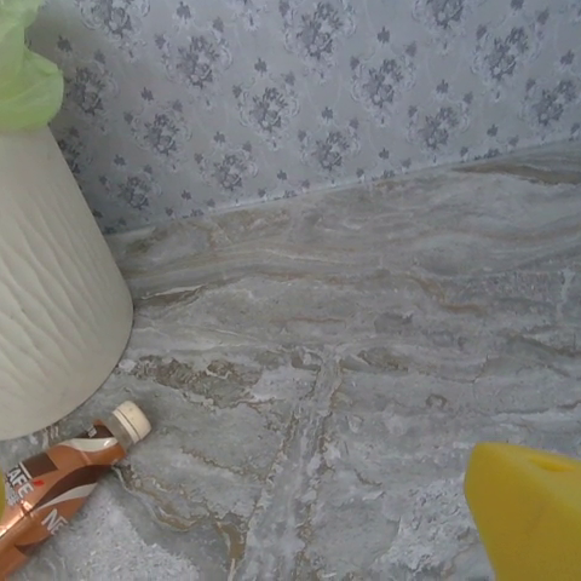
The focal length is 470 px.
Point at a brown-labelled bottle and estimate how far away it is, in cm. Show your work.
Pixel: (49, 487)
Endpoints: (27, 460), (76, 511)
Size in the image = √((76 - 27)² + (511 - 460)²) = 71 px
Real size ≈ 5.1 cm
Depth = focal length · real size / size in the image = 470 · 5.1 / 71 = 33.8 cm
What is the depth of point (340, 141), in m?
0.515
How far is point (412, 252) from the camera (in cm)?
44.8
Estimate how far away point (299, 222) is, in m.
0.512
